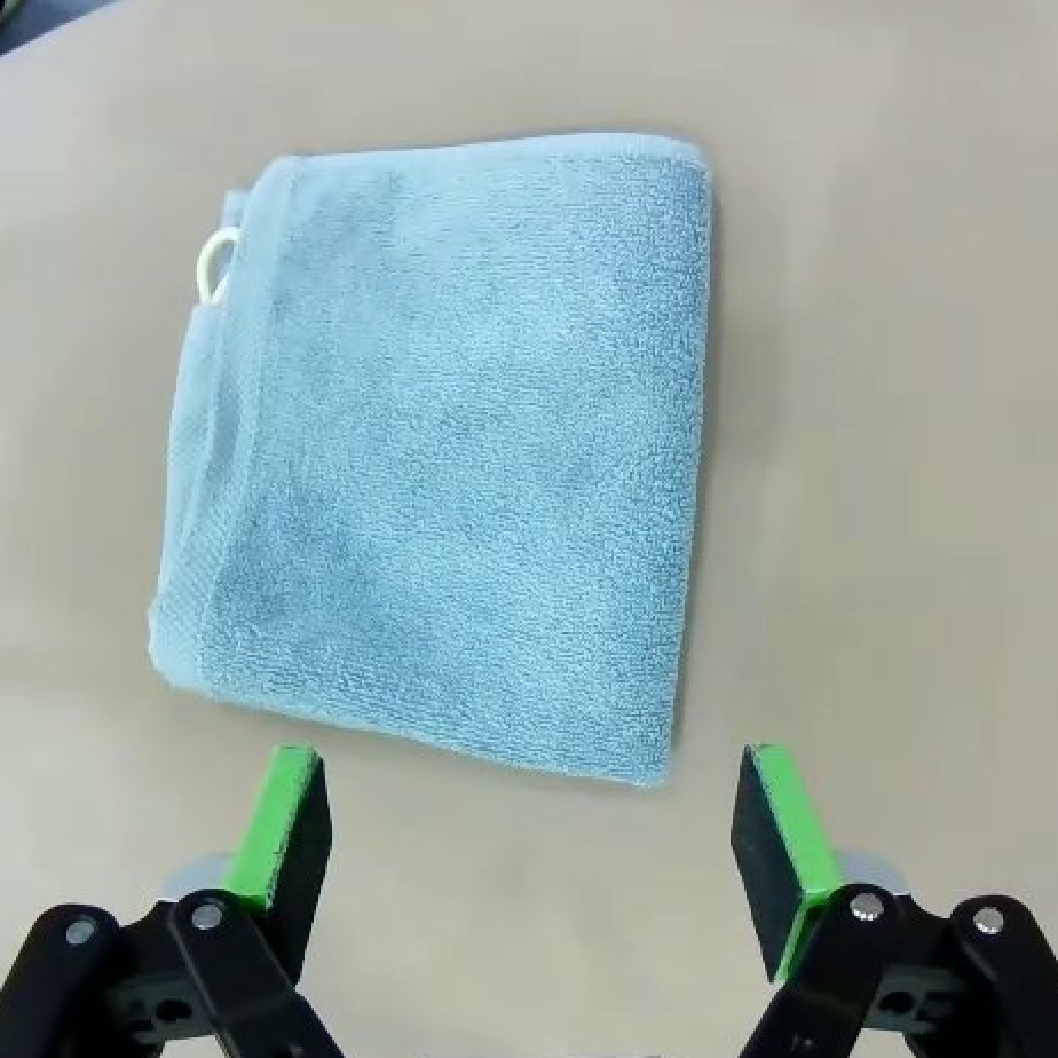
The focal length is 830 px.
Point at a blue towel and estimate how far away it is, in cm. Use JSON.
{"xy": [443, 383], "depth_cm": 26.4}
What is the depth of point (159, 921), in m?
0.095
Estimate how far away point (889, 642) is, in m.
0.236
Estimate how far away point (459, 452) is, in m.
0.266
